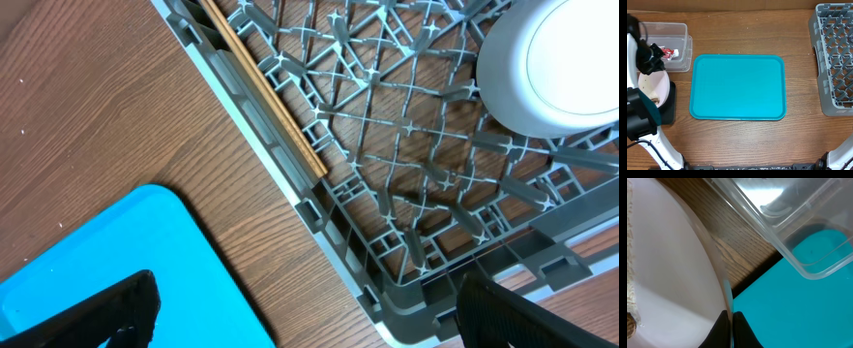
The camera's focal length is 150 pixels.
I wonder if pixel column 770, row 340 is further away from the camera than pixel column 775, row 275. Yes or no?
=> yes
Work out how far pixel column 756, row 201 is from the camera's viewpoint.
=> Maybe 187mm.
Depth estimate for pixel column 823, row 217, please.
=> About 218mm.
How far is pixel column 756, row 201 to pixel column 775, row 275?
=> 121mm
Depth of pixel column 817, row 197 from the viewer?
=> Depth: 199mm.
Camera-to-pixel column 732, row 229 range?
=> Its depth is about 202mm.
